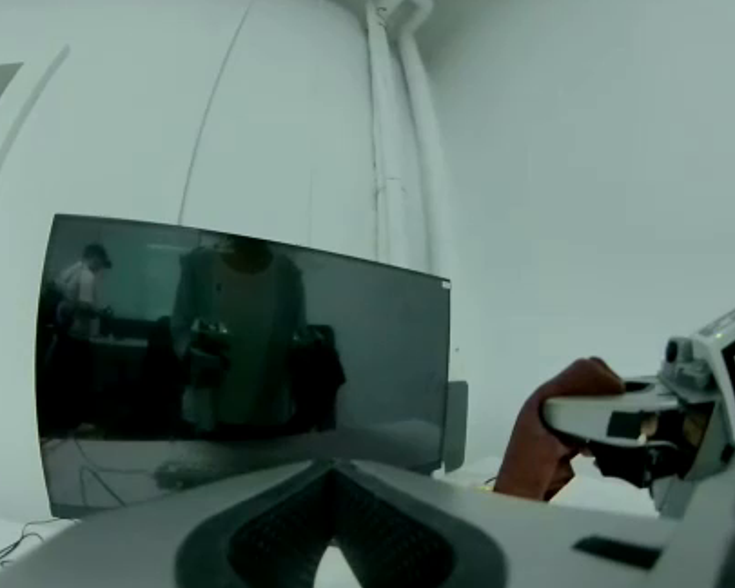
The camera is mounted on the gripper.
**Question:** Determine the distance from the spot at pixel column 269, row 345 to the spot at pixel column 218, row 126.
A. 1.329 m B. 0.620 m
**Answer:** B

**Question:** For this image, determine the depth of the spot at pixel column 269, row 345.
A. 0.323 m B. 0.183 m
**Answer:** A

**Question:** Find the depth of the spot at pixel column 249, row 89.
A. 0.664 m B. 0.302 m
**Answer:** A

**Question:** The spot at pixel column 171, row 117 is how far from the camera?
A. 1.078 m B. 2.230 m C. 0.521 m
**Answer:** C

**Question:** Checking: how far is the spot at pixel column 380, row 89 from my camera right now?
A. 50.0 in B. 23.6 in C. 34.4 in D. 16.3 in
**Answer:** C

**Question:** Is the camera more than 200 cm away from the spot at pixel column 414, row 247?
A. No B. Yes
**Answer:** A

